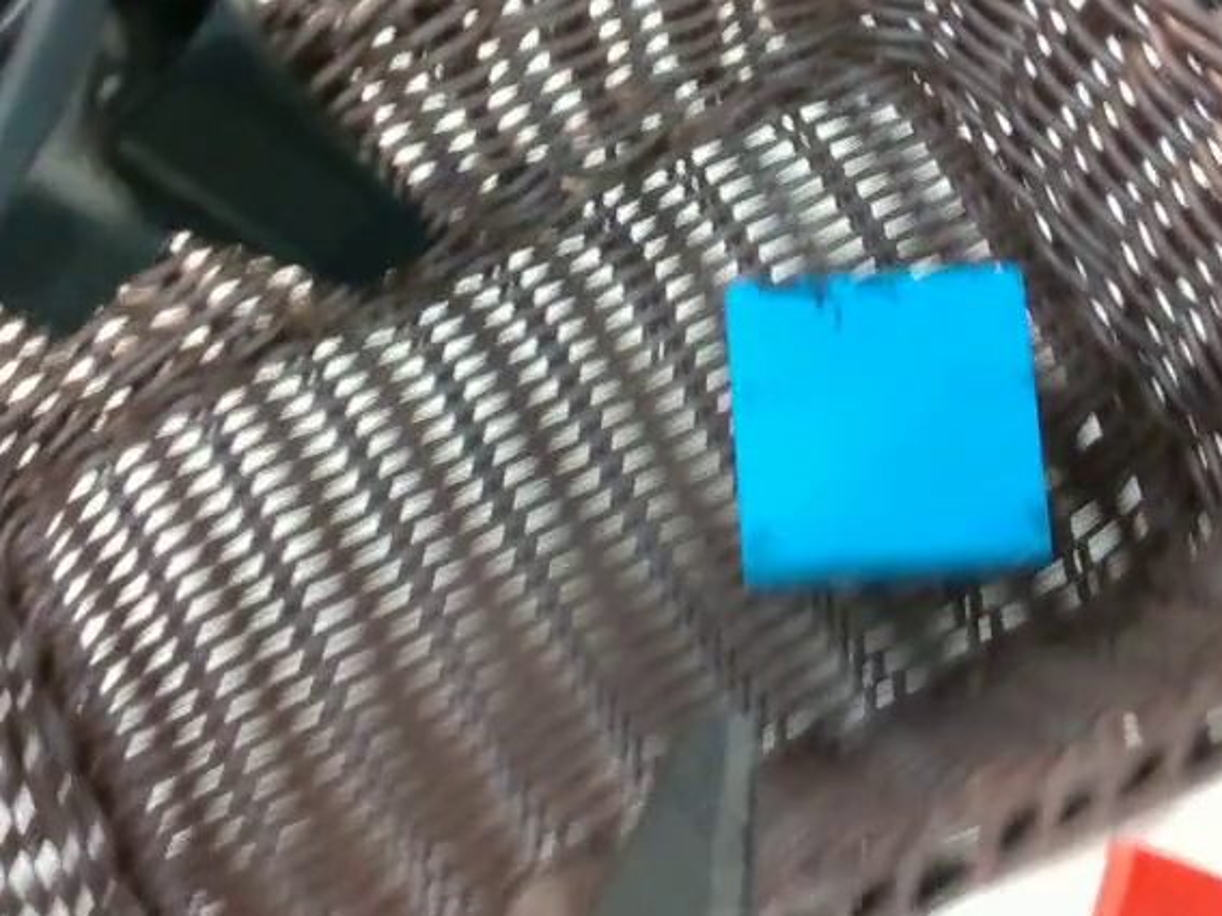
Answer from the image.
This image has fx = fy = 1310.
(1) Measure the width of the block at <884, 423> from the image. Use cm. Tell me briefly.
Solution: The true width of the block at <884, 423> is 5.0 cm.
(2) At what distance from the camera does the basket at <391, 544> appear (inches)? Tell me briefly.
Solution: The basket at <391, 544> appears at a camera distance of 13.6 in.
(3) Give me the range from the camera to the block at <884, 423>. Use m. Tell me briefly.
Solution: Seen from the camera, the block at <884, 423> lies at a depth of 0.217 m.
